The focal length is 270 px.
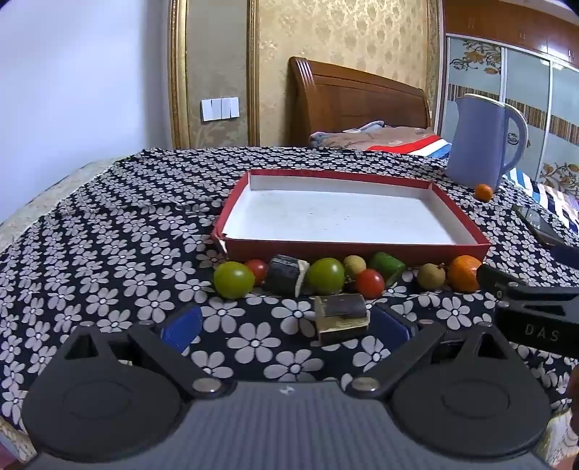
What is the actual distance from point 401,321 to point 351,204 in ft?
1.043

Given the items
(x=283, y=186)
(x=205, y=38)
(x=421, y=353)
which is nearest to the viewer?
(x=421, y=353)

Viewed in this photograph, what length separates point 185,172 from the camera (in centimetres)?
55.0

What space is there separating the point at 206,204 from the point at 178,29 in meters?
0.842

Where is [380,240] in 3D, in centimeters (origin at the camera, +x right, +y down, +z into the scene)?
(11.7, -0.1, 32.3)

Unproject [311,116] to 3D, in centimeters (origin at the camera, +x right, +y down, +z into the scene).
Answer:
(12.6, -61.9, 124.1)

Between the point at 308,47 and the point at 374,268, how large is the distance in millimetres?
1436

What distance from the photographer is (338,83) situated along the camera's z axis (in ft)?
4.433

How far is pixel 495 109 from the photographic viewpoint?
1.408 feet

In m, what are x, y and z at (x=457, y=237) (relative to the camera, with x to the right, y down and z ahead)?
(0.243, -0.005, 0.329)

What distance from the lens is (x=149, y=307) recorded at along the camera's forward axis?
0.213m

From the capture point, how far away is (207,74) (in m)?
0.902

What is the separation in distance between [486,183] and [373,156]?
0.309 meters

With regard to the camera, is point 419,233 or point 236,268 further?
point 419,233

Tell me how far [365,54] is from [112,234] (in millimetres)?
1919

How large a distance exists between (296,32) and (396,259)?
4.597ft

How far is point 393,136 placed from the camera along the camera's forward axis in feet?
4.753

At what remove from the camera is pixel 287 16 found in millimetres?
1024

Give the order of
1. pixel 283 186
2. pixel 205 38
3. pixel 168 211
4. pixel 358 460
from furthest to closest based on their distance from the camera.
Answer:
pixel 205 38
pixel 283 186
pixel 168 211
pixel 358 460

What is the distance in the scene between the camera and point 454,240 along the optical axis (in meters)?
0.328

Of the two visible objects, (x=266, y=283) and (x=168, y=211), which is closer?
(x=266, y=283)

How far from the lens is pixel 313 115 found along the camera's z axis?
1252 millimetres

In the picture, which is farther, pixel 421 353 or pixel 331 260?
pixel 331 260
